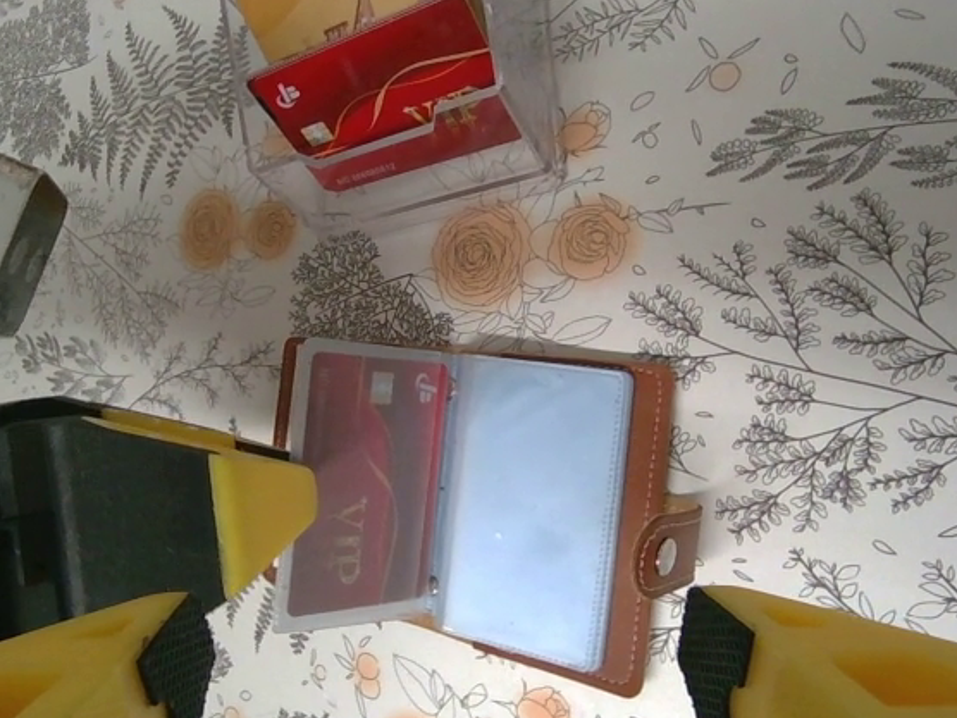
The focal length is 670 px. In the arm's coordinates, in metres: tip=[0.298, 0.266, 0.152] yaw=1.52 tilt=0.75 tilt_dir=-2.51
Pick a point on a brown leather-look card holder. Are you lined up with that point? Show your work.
Brown leather-look card holder: at (658, 529)
Going straight down, the gripper lands at: (630, 536)
Error right in the picture ≈ 0.006 m
Error up in the picture ≈ 0.001 m
Picture right, in the arm's axes = (cos(yaw), sin(yaw)) = (cos(1.52), sin(1.52)) = (0.051, 0.999)
Picture up, in the arm's axes = (-sin(yaw), cos(yaw)) = (-0.999, 0.051)
Move = error right × picture right + error up × picture up = 0.006 × (0.051, 0.999) + 0.001 × (-0.999, 0.051) = (-0.001, 0.006) m
Target = tip + move = (0.298, 0.266) + (-0.001, 0.006) = (0.297, 0.272) m
Distance to move = √((-0.001)² + 0.006²) = 0.006 m
Lined up (within 0.02 m)? 0.006 < 0.02, so yes
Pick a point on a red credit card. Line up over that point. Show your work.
Red credit card: at (374, 420)
Going straight down, the gripper lands at: (630, 536)
Error right in the picture ≈ -0.083 m
Error up in the picture ≈ 0.033 m
Picture right, in the arm's axes = (cos(yaw), sin(yaw)) = (cos(1.52), sin(1.52)) = (0.051, 0.999)
Picture up, in the arm's axes = (-sin(yaw), cos(yaw)) = (-0.999, 0.051)
Move = error right × picture right + error up × picture up = -0.083 × (0.051, 0.999) + 0.033 × (-0.999, 0.051) = (-0.037, -0.081) m
Target = tip + move = (0.298, 0.266) + (-0.037, -0.081) = (0.261, 0.185) m
Distance to move = √((-0.037)² + (-0.081)²) = 0.089 m
Lined up already (within 0.02 m)? 0.089 ≥ 0.02, so no
